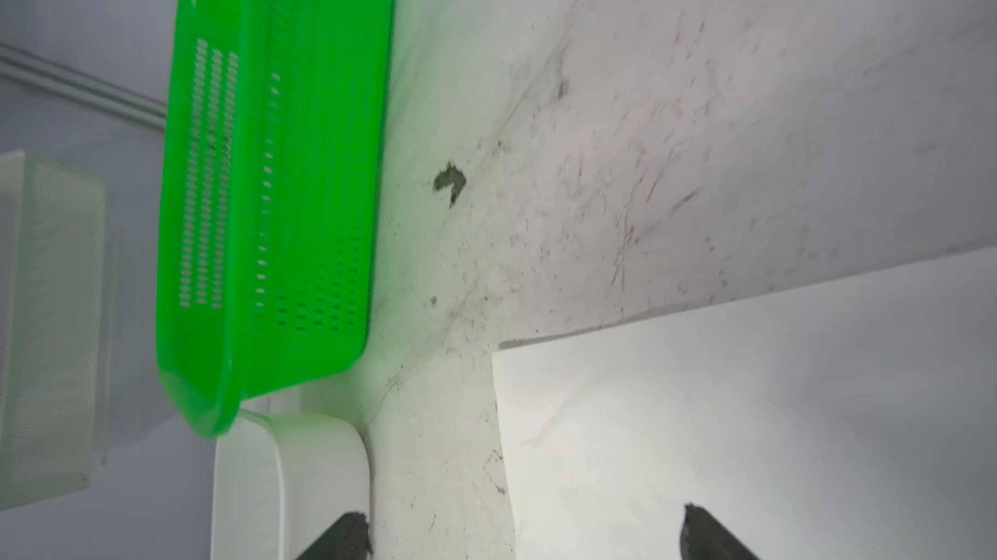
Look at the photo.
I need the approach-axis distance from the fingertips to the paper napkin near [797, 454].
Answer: 26 mm
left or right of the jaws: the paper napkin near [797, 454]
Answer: right
